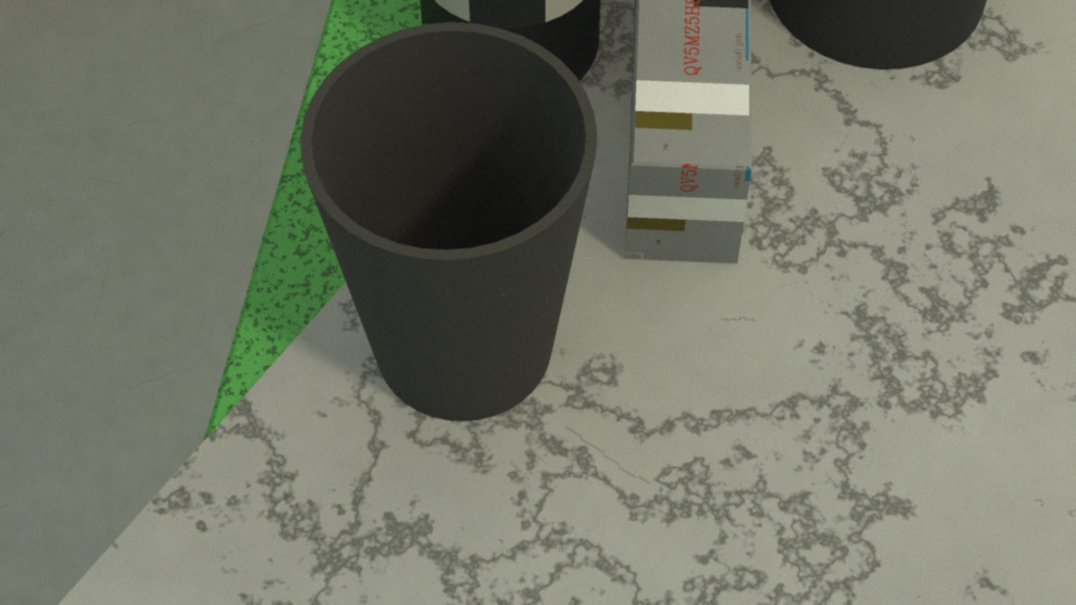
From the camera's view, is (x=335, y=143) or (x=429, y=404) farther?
(x=429, y=404)

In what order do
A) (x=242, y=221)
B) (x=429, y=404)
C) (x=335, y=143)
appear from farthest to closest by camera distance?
(x=242, y=221), (x=429, y=404), (x=335, y=143)

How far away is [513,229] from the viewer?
0.574 metres

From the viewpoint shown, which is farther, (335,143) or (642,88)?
(642,88)

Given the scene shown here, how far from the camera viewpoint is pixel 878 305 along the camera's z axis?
59.5 centimetres

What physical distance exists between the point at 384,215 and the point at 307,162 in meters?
0.069

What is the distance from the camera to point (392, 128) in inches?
21.24

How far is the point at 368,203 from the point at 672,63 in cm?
10.4

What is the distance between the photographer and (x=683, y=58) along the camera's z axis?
58.2cm

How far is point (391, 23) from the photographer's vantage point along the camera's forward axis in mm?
657

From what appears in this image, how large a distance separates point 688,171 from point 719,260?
0.048 metres

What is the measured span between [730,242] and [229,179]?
874mm

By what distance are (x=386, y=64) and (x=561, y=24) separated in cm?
10.4

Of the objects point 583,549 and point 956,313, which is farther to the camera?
point 956,313

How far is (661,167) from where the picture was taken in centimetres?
56.2

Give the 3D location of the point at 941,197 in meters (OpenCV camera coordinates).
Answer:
(0.130, -0.034, 0.616)

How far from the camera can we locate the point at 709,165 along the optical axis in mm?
560

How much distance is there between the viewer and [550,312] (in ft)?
1.762

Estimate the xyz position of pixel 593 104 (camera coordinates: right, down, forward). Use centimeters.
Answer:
(1.9, -6.6, 63.7)

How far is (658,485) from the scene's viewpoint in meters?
0.562

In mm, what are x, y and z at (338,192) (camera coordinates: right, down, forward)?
(-55, -30, 527)

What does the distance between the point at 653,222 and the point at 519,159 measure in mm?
57

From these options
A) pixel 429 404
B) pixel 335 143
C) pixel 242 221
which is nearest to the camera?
pixel 335 143
